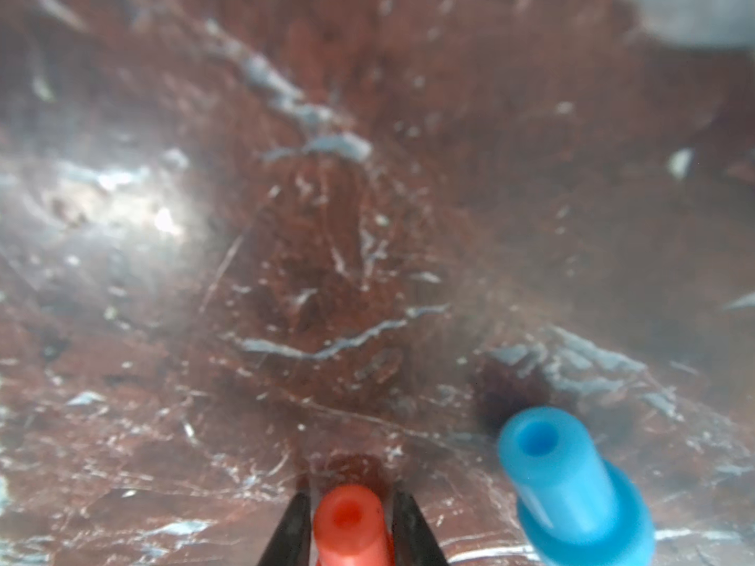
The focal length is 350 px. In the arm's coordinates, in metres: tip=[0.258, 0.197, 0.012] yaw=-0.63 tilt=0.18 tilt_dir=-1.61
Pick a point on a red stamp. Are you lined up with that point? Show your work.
Red stamp: at (348, 545)
Spot straight below the gripper: (353, 511)
Offset right in the picture ≈ -0.003 m
Offset up in the picture ≈ 0.007 m, after correcting for the viewing angle (in raw pixels, the point is below the landing spot)
Picture right, in the arm's axes = (cos(yaw), sin(yaw)) = (cos(-0.63), sin(-0.63)) = (0.808, -0.589)
Picture up, in the arm's axes = (-sin(yaw), cos(yaw)) = (0.589, 0.808)
Move = offset right × picture right + offset up × picture up = -0.003 × (0.808, -0.589) + 0.007 × (0.589, 0.808) = (0.002, 0.007) m
Goal = tip + move = (0.258, 0.197) + (0.002, 0.007) = (0.260, 0.204) m
Distance to move = √(0.002² + 0.007²) = 0.007 m
Lined up (within 0.02 m)? 0.007 < 0.02, so yes
